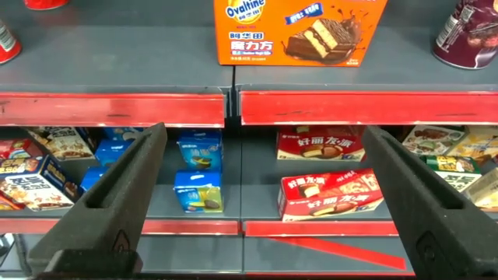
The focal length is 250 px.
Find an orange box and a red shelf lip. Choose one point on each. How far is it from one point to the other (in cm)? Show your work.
Orange box: at (274, 32), depth ≈ 27.6 cm
Red shelf lip: at (184, 110), depth ≈ 29.4 cm
Difference in the image plane ≈ 13.2 cm
Depth difference = 29.4 - 27.6 = 1.8 cm
Straight-line distance = √(difference in the image plane² + depth difference²) = √(13.2² + 1.8²) = 13.3 cm
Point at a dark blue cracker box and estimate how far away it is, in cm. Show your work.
Pixel: (198, 183)
Edge pixels: (175, 191), (220, 191)
Span in pixels = 220 - 175 = 45 px
Physical span ≈ 9.6 cm
Distance from the camera = focal length · physical span / span in pixels = 250 · 9.6 / 45 = 53.3 cm
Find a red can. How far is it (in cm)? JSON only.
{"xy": [465, 46], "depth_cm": 28.8}
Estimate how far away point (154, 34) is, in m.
0.363
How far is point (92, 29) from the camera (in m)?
0.372
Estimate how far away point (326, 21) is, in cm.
26.6
